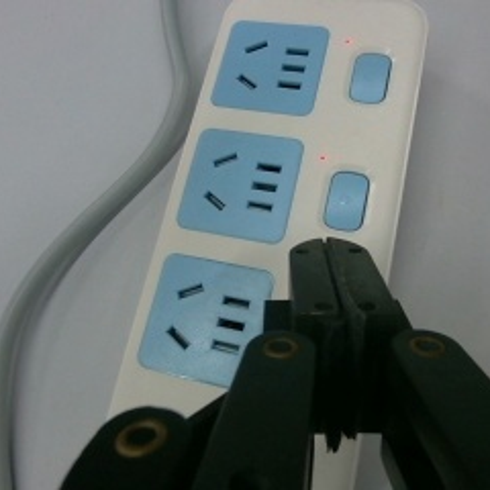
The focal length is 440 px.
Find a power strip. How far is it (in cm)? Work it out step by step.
Position in the image: (295, 162)
Endpoints: (173, 184), (393, 247)
Size in the image = sqrt((393 - 173)**2 + (247 - 184)**2) = 229 px
Real size ~ 7.1 cm
Distance from the camera = focal length * real size / size in the image = 440 * 7.1 / 229 = 13.6 cm
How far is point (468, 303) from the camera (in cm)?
14.8
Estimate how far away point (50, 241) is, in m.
0.175
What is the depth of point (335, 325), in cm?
7.6
